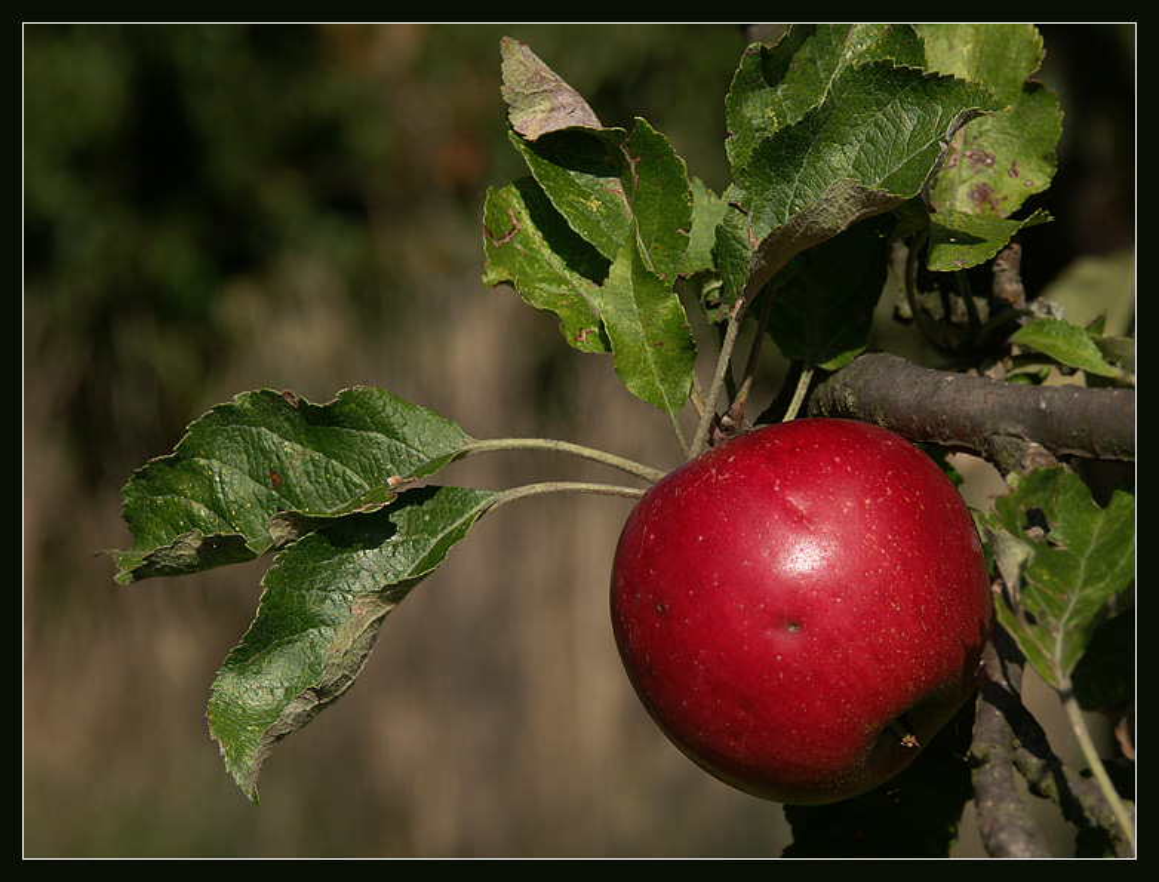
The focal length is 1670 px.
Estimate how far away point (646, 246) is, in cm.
32.4
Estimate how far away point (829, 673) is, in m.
0.296
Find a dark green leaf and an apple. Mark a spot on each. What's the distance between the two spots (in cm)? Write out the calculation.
Dark green leaf: pixel (276, 473), depth ≈ 32.7 cm
Apple: pixel (801, 608), depth ≈ 29.5 cm
Offset in the image plane ≈ 10.1 cm
Depth offset = 32.7 − 29.5 = 3.2 cm
Straight-line distance = √(offset in the image plane² + depth offset²) = √(10.1² + 3.2²) = 10.6 cm
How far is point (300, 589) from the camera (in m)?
0.315
